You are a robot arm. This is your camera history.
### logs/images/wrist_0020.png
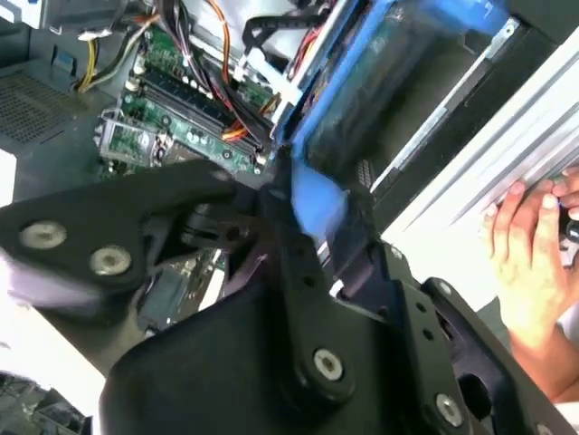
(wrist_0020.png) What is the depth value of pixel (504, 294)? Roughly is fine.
437 mm

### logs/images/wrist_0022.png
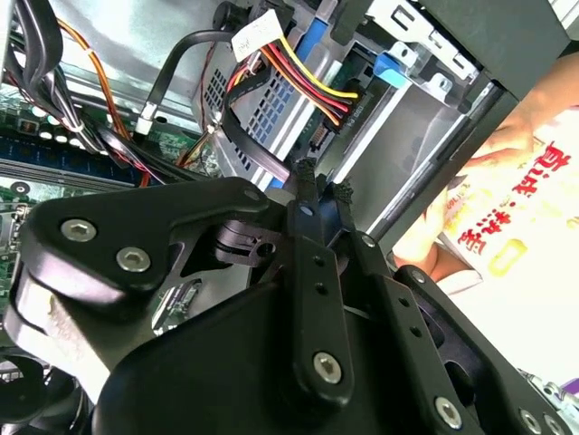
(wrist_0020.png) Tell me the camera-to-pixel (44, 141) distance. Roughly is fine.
298 mm

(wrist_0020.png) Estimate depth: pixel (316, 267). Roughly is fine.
86 mm

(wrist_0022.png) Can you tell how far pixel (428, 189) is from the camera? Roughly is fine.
217 mm

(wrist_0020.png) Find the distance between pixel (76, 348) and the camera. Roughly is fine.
61 mm

